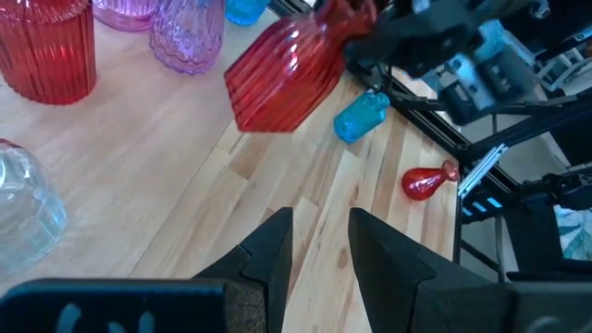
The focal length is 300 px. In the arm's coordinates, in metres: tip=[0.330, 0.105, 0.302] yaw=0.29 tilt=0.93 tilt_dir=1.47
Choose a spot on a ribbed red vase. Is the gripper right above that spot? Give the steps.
Ribbed red vase: at (48, 69)
Where the gripper would land: (214, 280)
Offset right in the picture ≈ -0.141 m
Offset up in the picture ≈ 0.120 m
Picture right, in the arm's axes = (cos(yaw), sin(yaw)) = (cos(0.29), sin(0.29)) = (0.958, 0.286)
Picture up, in the arm's axes = (-sin(yaw), cos(yaw)) = (-0.286, 0.958)
Move = offset right × picture right + offset up × picture up = -0.141 × (0.958, 0.286) + 0.120 × (-0.286, 0.958) = (-0.169, 0.075) m
Target = tip + move = (0.330, 0.105) + (-0.169, 0.075) = (0.161, 0.180) m
Length of the move = √((-0.169)² + 0.075²) = 0.185 m
Lined up (within 0.02 m)? 0.185 ≥ 0.02, so no
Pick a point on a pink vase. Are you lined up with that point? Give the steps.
Pink vase: at (188, 28)
Where the gripper would land: (214, 280)
Offset right in the picture ≈ -0.064 m
Offset up in the picture ≈ 0.201 m
Picture right, in the arm's axes = (cos(yaw), sin(yaw)) = (cos(0.29), sin(0.29)) = (0.958, 0.286)
Picture up, in the arm's axes = (-sin(yaw), cos(yaw)) = (-0.286, 0.958)
Move = offset right × picture right + offset up × picture up = -0.064 × (0.958, 0.286) + 0.201 × (-0.286, 0.958) = (-0.119, 0.174) m
Target = tip + move = (0.330, 0.105) + (-0.119, 0.174) = (0.211, 0.279) m
Length of the move = √((-0.119)² + 0.174²) = 0.211 m
Lined up (within 0.02 m)? 0.211 ≥ 0.02, so no
